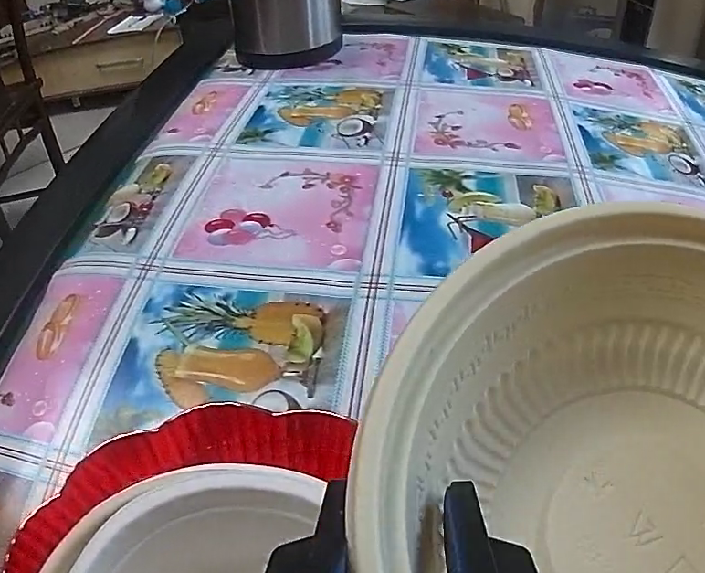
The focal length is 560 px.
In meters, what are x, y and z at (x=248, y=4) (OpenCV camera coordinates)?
(-0.115, -0.303, 0.544)

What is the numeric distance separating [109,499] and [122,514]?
0.49 inches

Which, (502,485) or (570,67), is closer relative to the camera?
(502,485)

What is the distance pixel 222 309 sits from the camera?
1.067 ft

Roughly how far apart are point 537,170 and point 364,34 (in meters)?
0.345

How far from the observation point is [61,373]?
0.292m

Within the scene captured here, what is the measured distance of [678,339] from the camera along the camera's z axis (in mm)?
138

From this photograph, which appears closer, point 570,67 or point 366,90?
point 366,90

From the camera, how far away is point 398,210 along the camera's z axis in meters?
0.386

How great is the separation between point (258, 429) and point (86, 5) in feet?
9.173

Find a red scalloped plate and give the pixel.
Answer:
(243, 455)

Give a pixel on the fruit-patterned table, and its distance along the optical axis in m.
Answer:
(316,208), 0.390 m

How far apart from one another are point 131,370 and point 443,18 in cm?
60.3

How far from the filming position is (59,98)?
2.197 meters

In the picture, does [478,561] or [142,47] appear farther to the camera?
[142,47]

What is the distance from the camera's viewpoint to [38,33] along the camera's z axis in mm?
2204

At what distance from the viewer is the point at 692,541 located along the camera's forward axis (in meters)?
0.118

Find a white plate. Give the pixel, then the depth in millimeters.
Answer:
(188, 556), 182 millimeters

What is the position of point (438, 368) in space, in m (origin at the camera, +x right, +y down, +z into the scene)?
(0.018, 0.017, 0.113)

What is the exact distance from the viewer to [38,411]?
274mm
